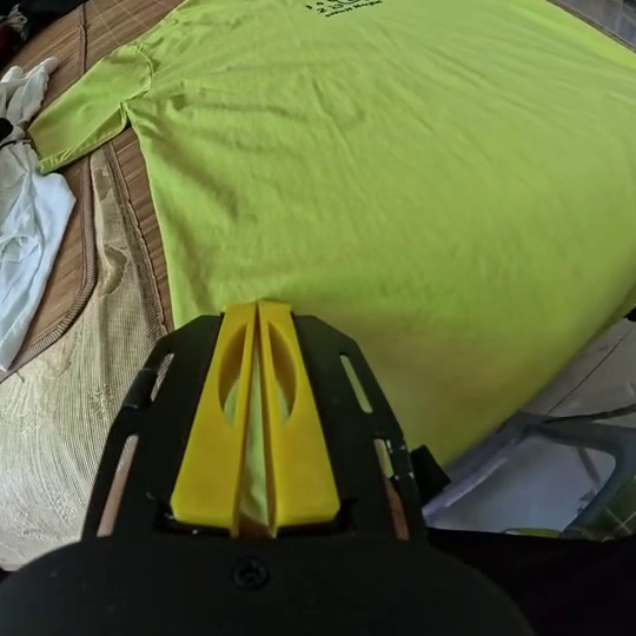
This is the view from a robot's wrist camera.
In camera coordinates, the spot at pixel column 512, row 373 has a depth of one hundred sixty-eight millimetres.
In camera coordinates, the spot at pixel column 252, row 147 has a depth of two hundred sixty-eight millimetres.
In camera coordinates, the spot at pixel column 73, row 484 has a depth of one hundred fifty-nine millimetres.
In camera coordinates, the spot at pixel column 173, row 469 has a depth of sixty-three millimetres.
In camera coordinates, the spot at pixel column 217, row 146 has a depth of two hundred seventy-five millimetres.
In camera coordinates, the spot at pixel column 458, row 444 has a depth of one hundred sixty-five millimetres.
The spot at pixel column 377, row 183 has a depth from the camera of two hundred thirty millimetres.
